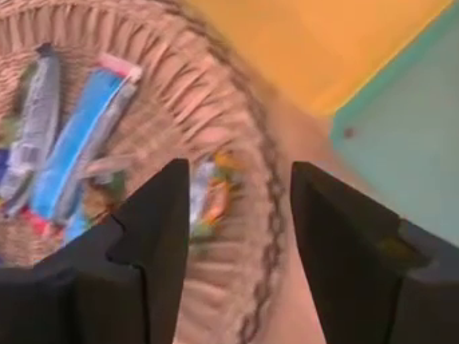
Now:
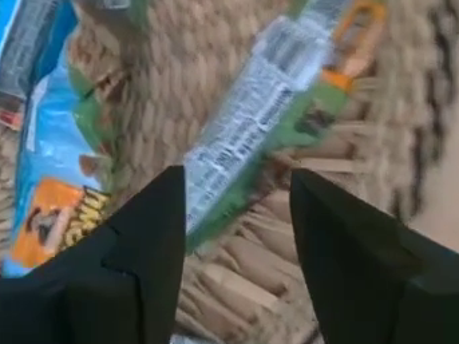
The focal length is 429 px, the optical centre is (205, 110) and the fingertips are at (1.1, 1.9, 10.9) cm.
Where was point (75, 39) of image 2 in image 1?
[85, 197]
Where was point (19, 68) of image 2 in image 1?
[63, 209]
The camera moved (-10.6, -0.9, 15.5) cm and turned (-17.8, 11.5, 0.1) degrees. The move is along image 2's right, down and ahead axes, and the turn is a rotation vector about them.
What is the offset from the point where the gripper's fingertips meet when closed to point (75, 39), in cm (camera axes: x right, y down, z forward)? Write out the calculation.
Same point in image 1: (85, 197)
Lens distortion: small
Without the rotation = (85, 197) rotated by (17.8, -11.5, -0.1) degrees = (-13, 64)
Disparity in x = -13 − 75 = -88 px
Pixels from centre = -13 − 205 = -218 px
Depth = (focal length × move right − pixels from centre × move ahead) / disparity = (429 × (-10.6) − (-218) × 15.5) / (-88) = (-4547.4 − (-3379)) / (-88) = -1168.4 / (-88) = 13.3 cm
Right of the camera = (x − centre x) × depth / focal length = (75 − 205) × 13.3 / 429 = -4.0 cm
Down from the camera = (y − centre y) × depth / focal length = (39 − 110) × 13.3 / 429 = -2.2 cm
From the fingertips = (right, down, depth) − fingertips = (-4.0, -2.2, 13.3) − (1.1, 1.9, 10.9) = (-5.1, -4.1, 2.4) cm
If I closed now, would that point be between the fingertips? no
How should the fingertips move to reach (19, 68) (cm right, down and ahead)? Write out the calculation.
Same point in image 1: (63, 209)
Lens distortion: small
Without the rotation = (63, 209) rotated by (17.8, -11.5, -0.1) degrees = (-36, 77)
Disparity in x = -36 − 19 = -55 px
Pixels from centre = -36 − 205 = -241 px
Depth = (focal length × move right − pixels from centre × move ahead) / disparity = (429 × (-10.6) − (-241) × 15.5) / (-55) = (-4547.4 − (-3735.5)) / (-55) = -811.9 / (-55) = 14.8 cm
Right of the camera = (x − centre x) × depth / focal length = (19 − 205) × 14.8 / 429 = -6.4 cm
Down from the camera = (y − centre y) × depth / focal length = (68 − 110) × 14.8 / 429 = -1.4 cm
From the fingertips = (right, down, depth) − fingertips = (-6.4, -1.4, 14.8) − (1.1, 1.9, 10.9) = (-7.5, -3.3, 3.9) cm
If I closed now, would that point be between the fingertips? no
